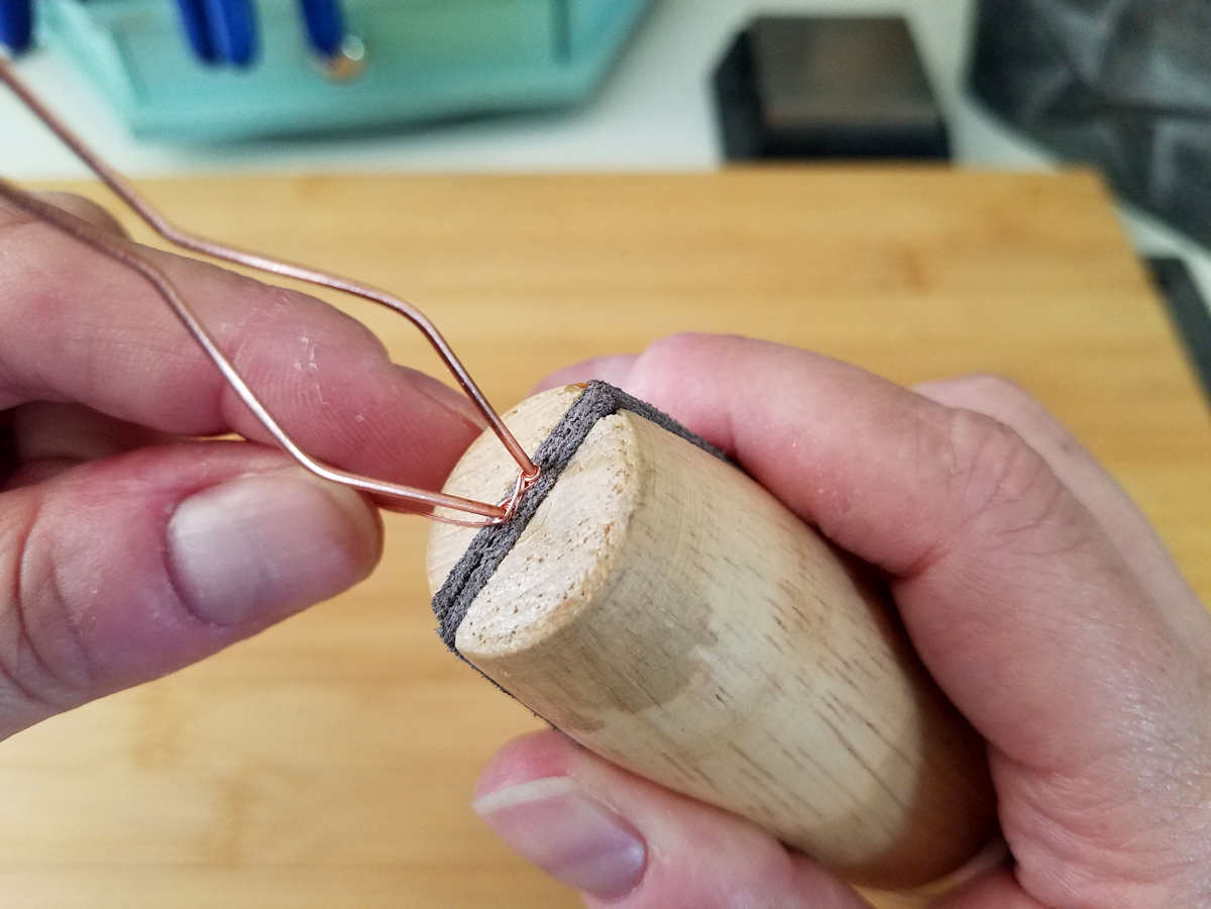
The camera sees the black box at a depth of 36.5cm.
